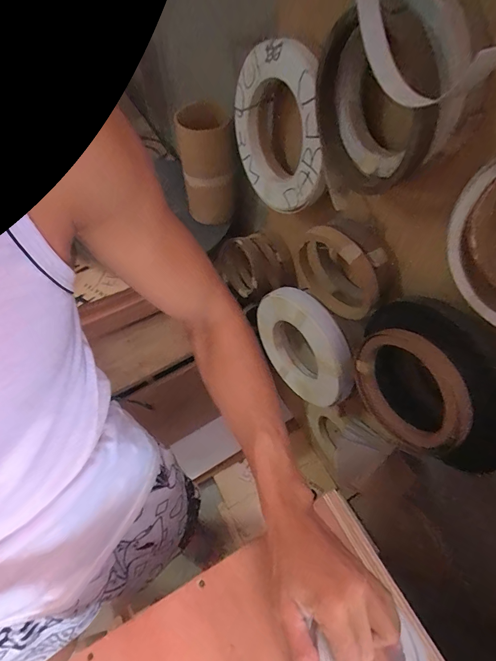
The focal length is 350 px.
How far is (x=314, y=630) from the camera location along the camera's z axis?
0.997ft

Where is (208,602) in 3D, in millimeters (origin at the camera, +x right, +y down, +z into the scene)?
(-45, 314, 400)

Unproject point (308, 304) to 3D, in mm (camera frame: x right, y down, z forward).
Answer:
(121, -53, 695)

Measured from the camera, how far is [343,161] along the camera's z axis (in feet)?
1.665

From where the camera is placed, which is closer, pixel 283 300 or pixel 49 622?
pixel 49 622

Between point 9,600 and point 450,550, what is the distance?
0.813 meters

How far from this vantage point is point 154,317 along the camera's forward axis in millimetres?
923

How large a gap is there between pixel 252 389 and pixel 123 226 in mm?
215

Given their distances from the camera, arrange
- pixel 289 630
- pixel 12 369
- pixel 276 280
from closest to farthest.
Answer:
1. pixel 12 369
2. pixel 289 630
3. pixel 276 280

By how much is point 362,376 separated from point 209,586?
1.211 feet

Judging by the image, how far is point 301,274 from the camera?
0.851 metres

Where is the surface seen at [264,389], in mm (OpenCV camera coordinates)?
(18, 67, 390)

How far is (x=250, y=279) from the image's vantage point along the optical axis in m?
0.878

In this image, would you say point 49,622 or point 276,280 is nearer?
point 49,622

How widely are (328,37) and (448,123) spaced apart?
18.1 cm

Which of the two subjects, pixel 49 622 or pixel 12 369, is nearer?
pixel 12 369

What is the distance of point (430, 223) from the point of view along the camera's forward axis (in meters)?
0.544

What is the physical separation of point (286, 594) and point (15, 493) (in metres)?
0.262

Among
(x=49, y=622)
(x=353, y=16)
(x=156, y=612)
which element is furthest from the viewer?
(x=49, y=622)

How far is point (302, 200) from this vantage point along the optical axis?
24.40 inches

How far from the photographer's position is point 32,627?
463 millimetres

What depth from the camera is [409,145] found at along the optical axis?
42.4 cm

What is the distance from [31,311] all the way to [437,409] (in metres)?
0.597
